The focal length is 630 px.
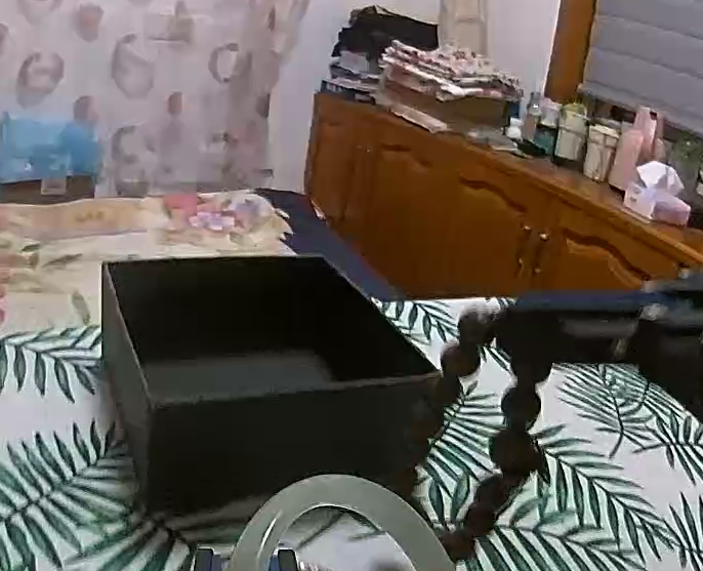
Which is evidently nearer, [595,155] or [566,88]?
[595,155]

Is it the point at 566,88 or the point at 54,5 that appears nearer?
the point at 54,5

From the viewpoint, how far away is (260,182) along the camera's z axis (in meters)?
2.317

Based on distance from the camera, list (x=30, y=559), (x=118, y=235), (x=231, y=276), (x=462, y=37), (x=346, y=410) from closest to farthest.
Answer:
(x=30, y=559) < (x=346, y=410) < (x=231, y=276) < (x=118, y=235) < (x=462, y=37)

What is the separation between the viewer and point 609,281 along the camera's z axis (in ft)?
4.492

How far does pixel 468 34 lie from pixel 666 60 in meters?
0.722

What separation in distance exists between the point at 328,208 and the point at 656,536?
2.123 meters

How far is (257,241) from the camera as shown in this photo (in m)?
1.384

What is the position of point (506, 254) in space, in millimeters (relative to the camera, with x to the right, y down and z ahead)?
(408, -90, 1630)

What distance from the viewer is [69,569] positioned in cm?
19.9

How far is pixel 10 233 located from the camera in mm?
1188

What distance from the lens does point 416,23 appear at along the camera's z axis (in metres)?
2.154

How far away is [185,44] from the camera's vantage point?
200.7cm

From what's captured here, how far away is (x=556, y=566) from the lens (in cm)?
25.9

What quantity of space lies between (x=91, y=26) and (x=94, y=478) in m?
1.986

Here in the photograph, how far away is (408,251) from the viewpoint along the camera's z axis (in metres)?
1.970

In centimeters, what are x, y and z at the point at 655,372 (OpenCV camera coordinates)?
(8.2, 1.9, 15.4)

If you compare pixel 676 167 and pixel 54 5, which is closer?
pixel 676 167

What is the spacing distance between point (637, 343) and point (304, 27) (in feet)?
7.532

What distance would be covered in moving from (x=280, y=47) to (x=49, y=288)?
58.29 inches

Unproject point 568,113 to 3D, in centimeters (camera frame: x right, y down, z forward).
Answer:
(67.4, -54.8, 182.8)

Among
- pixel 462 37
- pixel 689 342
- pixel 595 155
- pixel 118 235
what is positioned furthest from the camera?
pixel 462 37

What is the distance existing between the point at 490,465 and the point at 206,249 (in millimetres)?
1059
